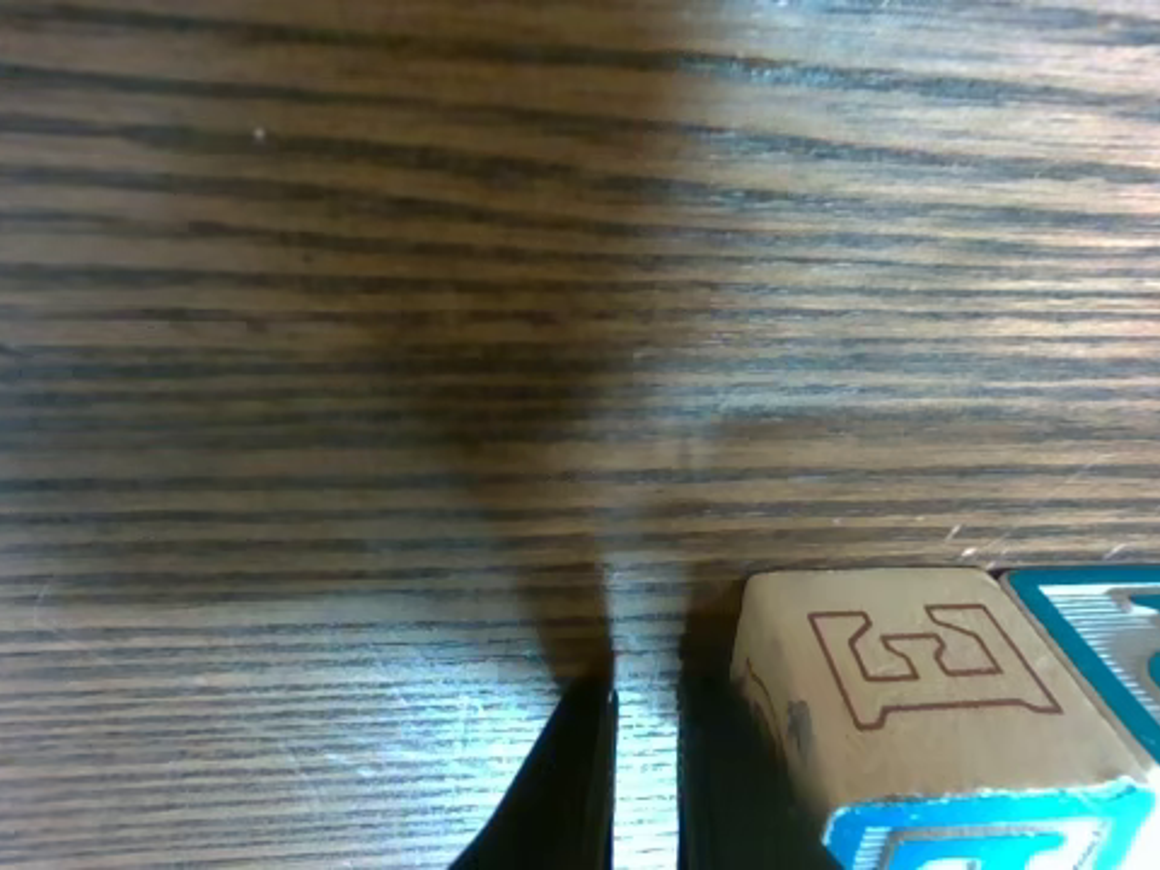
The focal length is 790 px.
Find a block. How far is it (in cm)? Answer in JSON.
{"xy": [963, 769], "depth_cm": 6.7}
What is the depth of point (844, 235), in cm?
7.1
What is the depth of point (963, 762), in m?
0.07
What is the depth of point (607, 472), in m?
0.08
